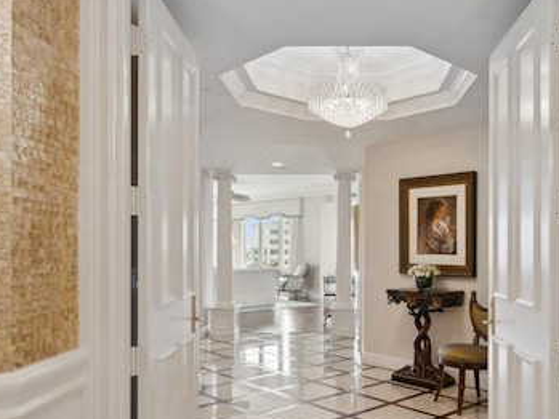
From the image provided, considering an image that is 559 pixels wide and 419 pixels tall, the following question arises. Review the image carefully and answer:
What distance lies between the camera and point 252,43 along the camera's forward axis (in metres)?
2.95

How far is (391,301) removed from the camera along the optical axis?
16.0 feet

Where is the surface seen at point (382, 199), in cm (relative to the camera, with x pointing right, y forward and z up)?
(120, 558, 11)

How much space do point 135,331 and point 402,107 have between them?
3.36 metres

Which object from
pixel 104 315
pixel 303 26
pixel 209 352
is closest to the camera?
pixel 104 315

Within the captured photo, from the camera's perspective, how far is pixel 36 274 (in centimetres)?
163

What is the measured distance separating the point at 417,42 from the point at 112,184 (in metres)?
1.89

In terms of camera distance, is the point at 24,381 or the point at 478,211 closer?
the point at 24,381

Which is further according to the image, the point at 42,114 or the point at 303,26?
the point at 303,26

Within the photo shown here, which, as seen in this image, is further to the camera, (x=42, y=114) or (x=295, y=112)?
(x=295, y=112)

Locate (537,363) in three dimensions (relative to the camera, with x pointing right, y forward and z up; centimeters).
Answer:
(107, 189, -64)

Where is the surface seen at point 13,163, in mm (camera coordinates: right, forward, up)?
(-767, 1552, 127)

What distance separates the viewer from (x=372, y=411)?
3.86m

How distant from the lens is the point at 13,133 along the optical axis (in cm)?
156

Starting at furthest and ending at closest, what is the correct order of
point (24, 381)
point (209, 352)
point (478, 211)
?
point (209, 352) > point (478, 211) > point (24, 381)

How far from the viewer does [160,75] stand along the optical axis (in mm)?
2228

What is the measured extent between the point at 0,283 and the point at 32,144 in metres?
0.44

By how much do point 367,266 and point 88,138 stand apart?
4251 millimetres

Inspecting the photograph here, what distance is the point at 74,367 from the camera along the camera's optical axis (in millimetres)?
1756

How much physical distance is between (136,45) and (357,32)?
1230 mm

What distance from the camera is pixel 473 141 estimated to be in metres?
4.72

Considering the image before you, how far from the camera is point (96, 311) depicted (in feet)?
6.13

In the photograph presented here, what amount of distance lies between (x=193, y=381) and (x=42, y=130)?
5.05ft
